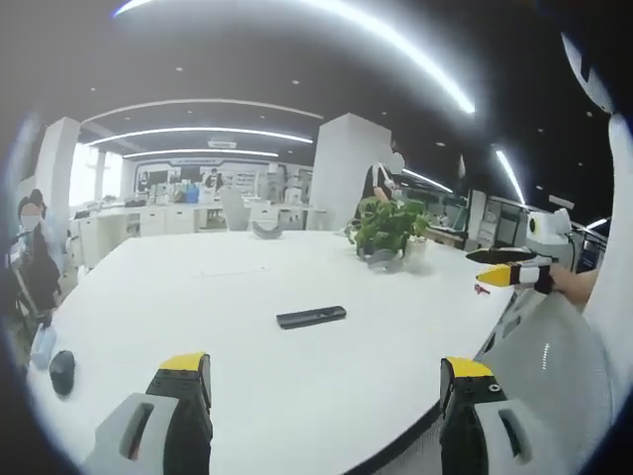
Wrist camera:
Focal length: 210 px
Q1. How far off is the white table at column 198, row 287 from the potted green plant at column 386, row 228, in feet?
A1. 2.3 ft

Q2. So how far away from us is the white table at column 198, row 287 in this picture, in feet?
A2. 1.6 ft

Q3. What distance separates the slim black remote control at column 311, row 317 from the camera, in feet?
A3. 1.4 ft

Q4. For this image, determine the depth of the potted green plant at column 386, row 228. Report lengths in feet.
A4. 2.7 ft

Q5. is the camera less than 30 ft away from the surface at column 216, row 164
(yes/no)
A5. yes

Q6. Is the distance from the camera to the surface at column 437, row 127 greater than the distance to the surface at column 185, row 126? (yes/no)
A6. no

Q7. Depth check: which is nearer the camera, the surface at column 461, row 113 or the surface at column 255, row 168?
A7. the surface at column 461, row 113

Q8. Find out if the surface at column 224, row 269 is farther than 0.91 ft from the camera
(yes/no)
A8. yes

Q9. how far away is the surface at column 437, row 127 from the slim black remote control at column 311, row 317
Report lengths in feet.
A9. 11.1 ft

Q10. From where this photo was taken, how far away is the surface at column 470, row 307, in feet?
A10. 1.7 ft

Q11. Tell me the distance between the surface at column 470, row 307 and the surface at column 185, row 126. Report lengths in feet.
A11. 16.4 ft

